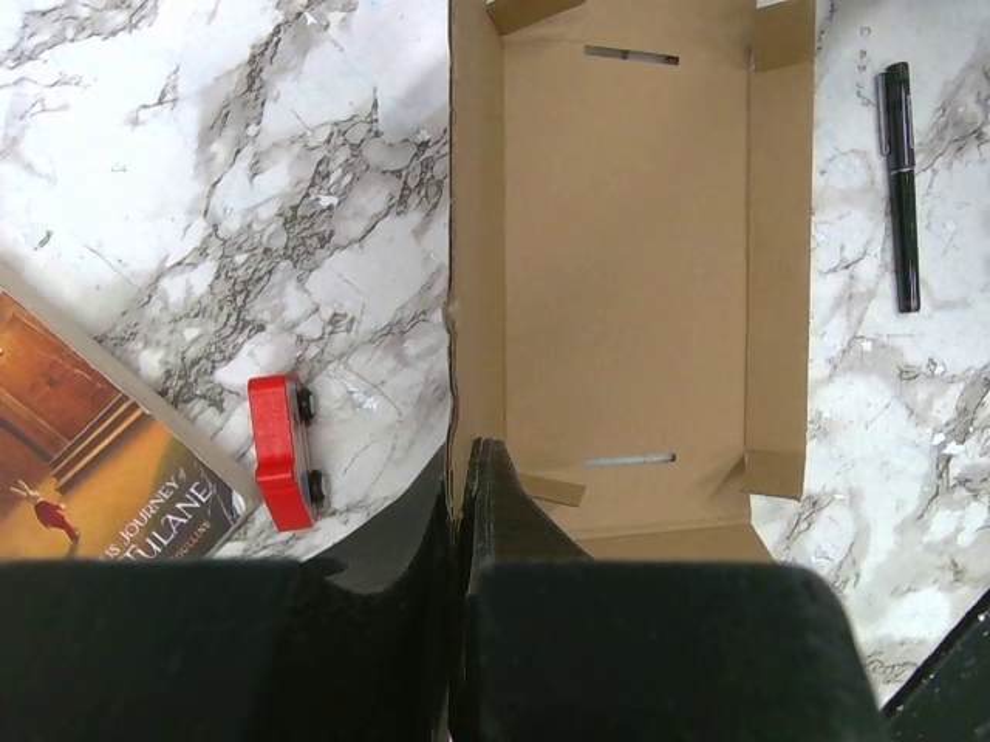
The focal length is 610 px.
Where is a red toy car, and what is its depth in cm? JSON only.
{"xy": [280, 401], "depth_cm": 25.0}
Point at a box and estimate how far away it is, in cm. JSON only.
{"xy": [630, 181], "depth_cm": 29.1}
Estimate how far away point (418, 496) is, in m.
0.10
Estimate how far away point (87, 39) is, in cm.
27.3
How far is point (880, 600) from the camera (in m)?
0.33
